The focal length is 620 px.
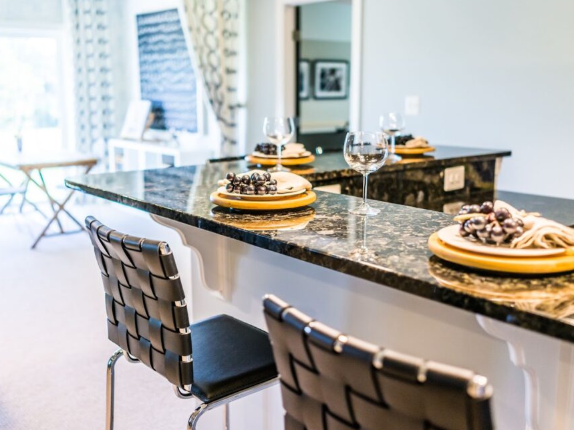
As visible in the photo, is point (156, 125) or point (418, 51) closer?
point (418, 51)

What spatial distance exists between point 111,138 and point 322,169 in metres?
5.16

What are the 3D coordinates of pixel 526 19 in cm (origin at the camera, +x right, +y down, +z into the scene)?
(133, -109, 350)

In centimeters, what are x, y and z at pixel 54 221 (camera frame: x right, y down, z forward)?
(-239, 7, 637)

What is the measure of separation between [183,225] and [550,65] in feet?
8.09

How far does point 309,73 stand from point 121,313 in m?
4.71

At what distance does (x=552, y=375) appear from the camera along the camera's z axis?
3.74ft

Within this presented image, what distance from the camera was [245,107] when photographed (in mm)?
5524

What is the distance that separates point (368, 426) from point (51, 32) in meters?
7.13

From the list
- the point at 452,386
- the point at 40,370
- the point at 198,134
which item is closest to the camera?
the point at 452,386

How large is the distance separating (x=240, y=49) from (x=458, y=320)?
4.51 m

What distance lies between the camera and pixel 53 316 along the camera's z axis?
12.4 feet

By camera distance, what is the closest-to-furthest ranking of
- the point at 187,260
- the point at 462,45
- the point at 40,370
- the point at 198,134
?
the point at 187,260, the point at 40,370, the point at 462,45, the point at 198,134

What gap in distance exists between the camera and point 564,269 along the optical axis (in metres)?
1.14

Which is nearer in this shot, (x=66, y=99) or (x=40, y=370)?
(x=40, y=370)

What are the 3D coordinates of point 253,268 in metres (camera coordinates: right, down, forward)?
(-0.10, 0.16, 1.89)

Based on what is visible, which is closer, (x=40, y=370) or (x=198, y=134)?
(x=40, y=370)

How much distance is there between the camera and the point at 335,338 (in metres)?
0.90

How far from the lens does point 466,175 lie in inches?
125

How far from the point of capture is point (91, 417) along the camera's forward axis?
2690 mm

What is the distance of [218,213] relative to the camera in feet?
5.59

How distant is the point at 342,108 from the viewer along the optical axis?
657 cm

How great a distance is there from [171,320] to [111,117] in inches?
241
